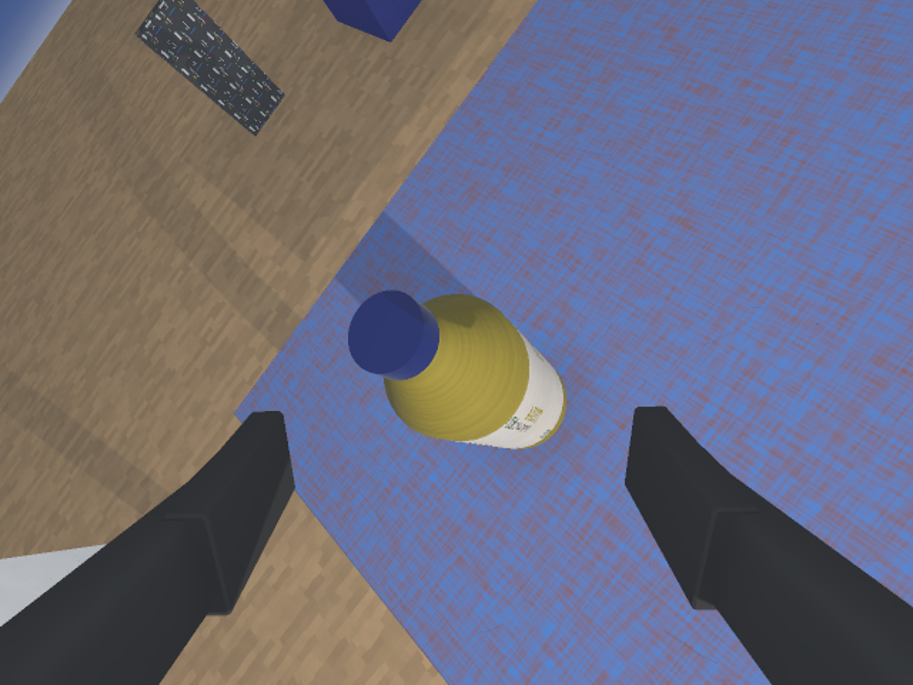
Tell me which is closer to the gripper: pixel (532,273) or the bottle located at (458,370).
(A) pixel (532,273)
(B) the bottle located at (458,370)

B

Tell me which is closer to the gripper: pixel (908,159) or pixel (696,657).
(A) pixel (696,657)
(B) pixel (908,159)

A

